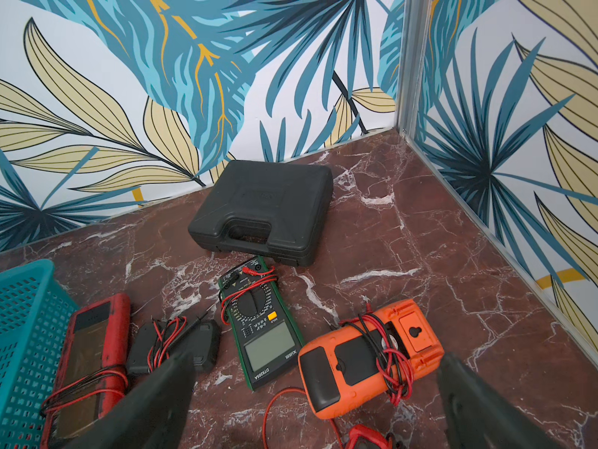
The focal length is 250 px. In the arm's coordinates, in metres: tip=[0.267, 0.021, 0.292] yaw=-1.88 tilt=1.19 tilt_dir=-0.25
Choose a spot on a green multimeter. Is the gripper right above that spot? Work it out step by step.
Green multimeter: pixel (268, 337)
Where the gripper would land: (351, 430)
Offset right in the image ≈ -0.104 m
Offset up in the image ≈ 0.094 m
Image right, in the arm's axes = (cos(yaw), sin(yaw)) = (cos(-1.88), sin(-1.88)) = (-0.304, -0.953)
Image up, in the arm's axes = (-sin(yaw), cos(yaw)) = (0.953, -0.304)
Move = offset right × image right + offset up × image up = -0.104 × (-0.304, -0.953) + 0.094 × (0.953, -0.304) = (0.121, 0.071) m
Goal = tip + move = (0.267, 0.021) + (0.121, 0.071) = (0.388, 0.092) m
Length of the move = √(0.121² + 0.071²) = 0.140 m
Lined up (within 0.02 m)? 0.140 ≥ 0.02, so no
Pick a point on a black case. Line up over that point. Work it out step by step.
Black case: pixel (263, 209)
Where the gripper would land: (351, 430)
Offset right in the image ≈ -0.121 m
Offset up in the image ≈ 0.284 m
Image right, in the arm's axes = (cos(yaw), sin(yaw)) = (cos(-1.88), sin(-1.88)) = (-0.304, -0.953)
Image up, in the arm's axes = (-sin(yaw), cos(yaw)) = (0.953, -0.304)
Move = offset right × image right + offset up × image up = -0.121 × (-0.304, -0.953) + 0.284 × (0.953, -0.304) = (0.307, 0.029) m
Goal = tip + move = (0.267, 0.021) + (0.307, 0.029) = (0.574, 0.050) m
Length of the move = √(0.307² + 0.029²) = 0.308 m
Lined up to begin with (within 0.02 m)? 0.308 ≥ 0.02, so no
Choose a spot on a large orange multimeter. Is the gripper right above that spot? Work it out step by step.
Large orange multimeter: pixel (343, 381)
Where the gripper would land: (351, 430)
Offset right in the image ≈ -0.002 m
Offset up in the image ≈ 0.038 m
Image right, in the arm's axes = (cos(yaw), sin(yaw)) = (cos(-1.88), sin(-1.88)) = (-0.304, -0.953)
Image up, in the arm's axes = (-sin(yaw), cos(yaw)) = (0.953, -0.304)
Move = offset right × image right + offset up × image up = -0.002 × (-0.304, -0.953) + 0.038 × (0.953, -0.304) = (0.037, -0.010) m
Goal = tip + move = (0.267, 0.021) + (0.037, -0.010) = (0.304, 0.011) m
Length of the move = √(0.037² + (-0.010)²) = 0.038 m
Lined up (within 0.02 m)? 0.038 ≥ 0.02, so no
